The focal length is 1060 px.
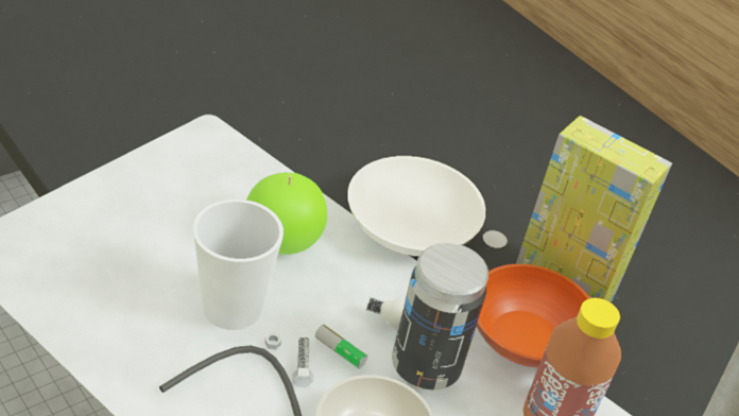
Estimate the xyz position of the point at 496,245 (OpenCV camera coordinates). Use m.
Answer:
(0.127, 0.038, 1.065)

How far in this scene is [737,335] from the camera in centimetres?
102.2

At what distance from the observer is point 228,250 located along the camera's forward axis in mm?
945

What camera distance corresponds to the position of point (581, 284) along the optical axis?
3.270 ft

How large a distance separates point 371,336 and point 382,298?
50 millimetres

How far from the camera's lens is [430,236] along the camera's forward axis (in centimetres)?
105.7

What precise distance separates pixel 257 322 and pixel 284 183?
0.131 metres

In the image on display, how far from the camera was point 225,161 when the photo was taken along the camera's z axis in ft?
3.620

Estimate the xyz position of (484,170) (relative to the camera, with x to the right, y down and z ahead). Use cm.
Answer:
(12.5, -4.1, 115.5)

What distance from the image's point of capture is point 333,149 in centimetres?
114.6

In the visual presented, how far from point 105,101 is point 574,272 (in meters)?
0.534

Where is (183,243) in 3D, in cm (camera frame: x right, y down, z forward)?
(-17.7, 3.4, 100.7)

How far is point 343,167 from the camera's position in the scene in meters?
1.125

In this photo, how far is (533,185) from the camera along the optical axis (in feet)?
3.764

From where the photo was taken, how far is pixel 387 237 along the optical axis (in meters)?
1.047
